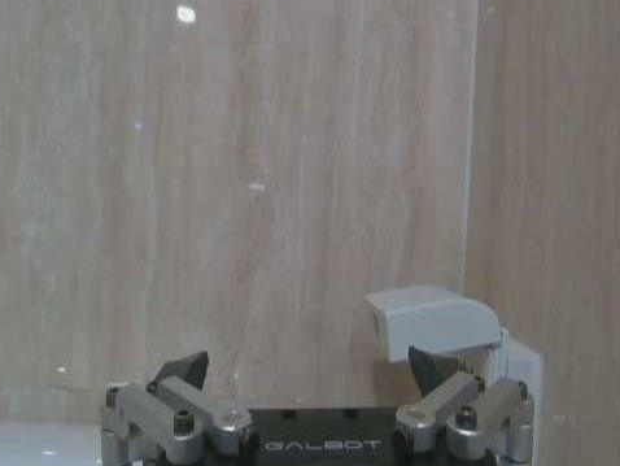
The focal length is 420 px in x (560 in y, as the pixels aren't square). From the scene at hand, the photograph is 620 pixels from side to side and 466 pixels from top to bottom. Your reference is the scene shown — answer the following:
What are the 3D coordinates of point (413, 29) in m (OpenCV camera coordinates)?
(0.136, -0.201, 0.565)

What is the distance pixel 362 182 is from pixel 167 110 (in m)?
0.249

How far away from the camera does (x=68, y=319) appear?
478 millimetres

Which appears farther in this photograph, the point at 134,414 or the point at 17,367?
the point at 17,367

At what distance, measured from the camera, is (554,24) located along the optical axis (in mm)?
422

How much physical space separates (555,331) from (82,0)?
1.915 feet

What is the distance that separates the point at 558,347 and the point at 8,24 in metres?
0.647

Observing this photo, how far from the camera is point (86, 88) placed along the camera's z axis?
497mm

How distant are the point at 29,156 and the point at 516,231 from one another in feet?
1.814

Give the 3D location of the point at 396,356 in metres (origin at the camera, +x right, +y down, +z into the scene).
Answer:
(0.079, 0.085, 0.391)

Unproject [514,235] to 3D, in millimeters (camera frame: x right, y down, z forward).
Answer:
(221, 2, 466)

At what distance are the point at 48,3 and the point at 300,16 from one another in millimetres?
305

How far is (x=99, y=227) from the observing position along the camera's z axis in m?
0.490

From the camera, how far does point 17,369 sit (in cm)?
46.6

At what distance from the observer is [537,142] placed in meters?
0.438

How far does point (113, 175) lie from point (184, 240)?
10.2 centimetres

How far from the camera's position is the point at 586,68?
379 millimetres

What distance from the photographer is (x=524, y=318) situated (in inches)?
17.31

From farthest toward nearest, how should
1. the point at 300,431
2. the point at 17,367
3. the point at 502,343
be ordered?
the point at 17,367
the point at 502,343
the point at 300,431

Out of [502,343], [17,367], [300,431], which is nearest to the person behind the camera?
[300,431]

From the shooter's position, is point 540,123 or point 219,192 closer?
point 540,123

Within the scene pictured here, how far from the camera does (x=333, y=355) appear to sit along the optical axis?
522 millimetres

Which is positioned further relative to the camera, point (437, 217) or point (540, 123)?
point (437, 217)
